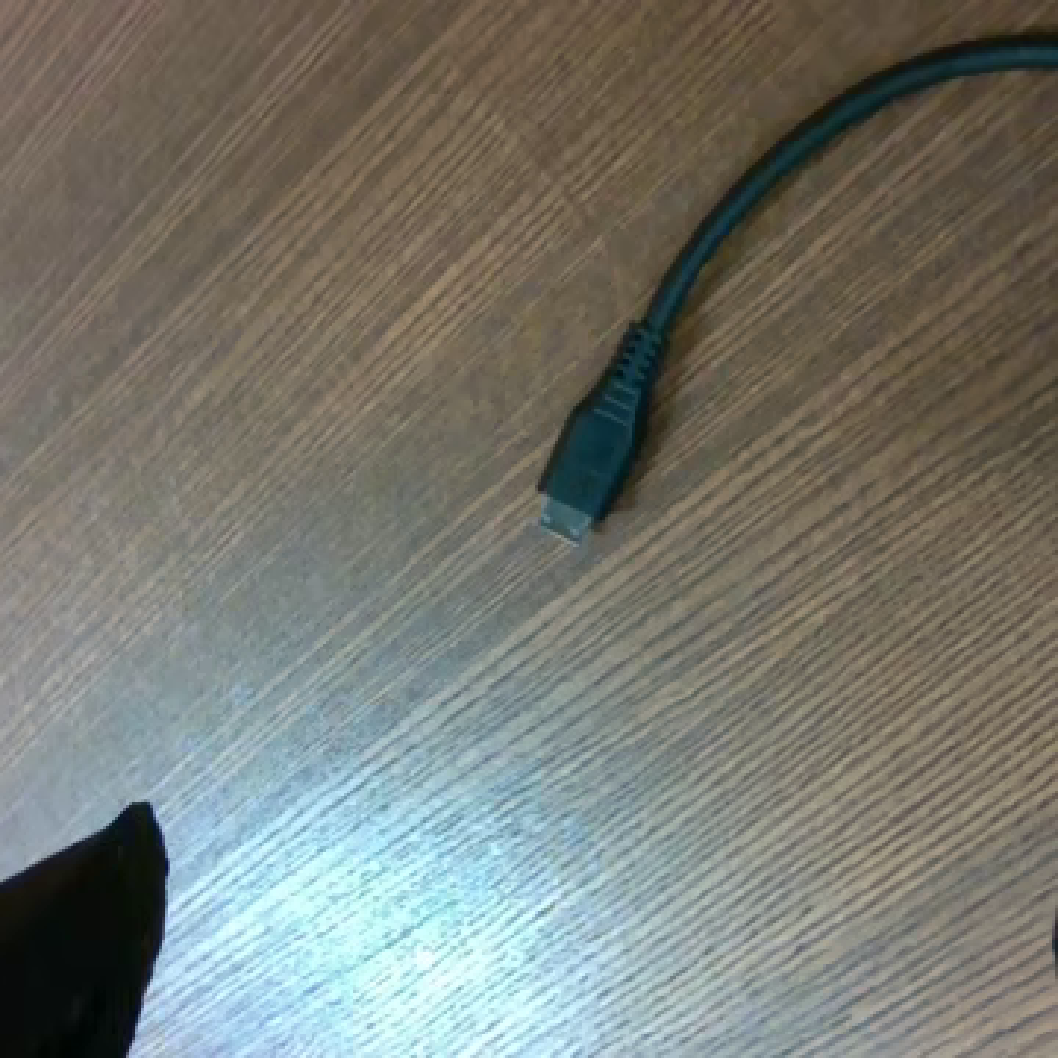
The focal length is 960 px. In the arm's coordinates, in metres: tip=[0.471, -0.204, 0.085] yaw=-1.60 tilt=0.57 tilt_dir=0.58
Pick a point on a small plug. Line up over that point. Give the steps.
Small plug: pixel (589, 468)
Where the gripper would land: (795, 721)
Offset right in the image ≈ -0.039 m
Offset up in the image ≈ 0.049 m
Image right, in the arm's axes = (cos(yaw), sin(yaw)) = (cos(-1.60), sin(-1.60)) = (-0.029, -1.000)
Image up, in the arm's axes = (-sin(yaw), cos(yaw)) = (1.000, -0.029)
Move = offset right × image right + offset up × image up = -0.039 × (-0.029, -1.000) + 0.049 × (1.000, -0.029) = (0.050, 0.038) m
New position = tip + move = (0.471, -0.204) + (0.050, 0.038) = (0.521, -0.166) m
Distance to move = √(0.050² + 0.038²) = 0.063 m
Lined up already (within 0.02 m)? 0.063 ≥ 0.02, so no
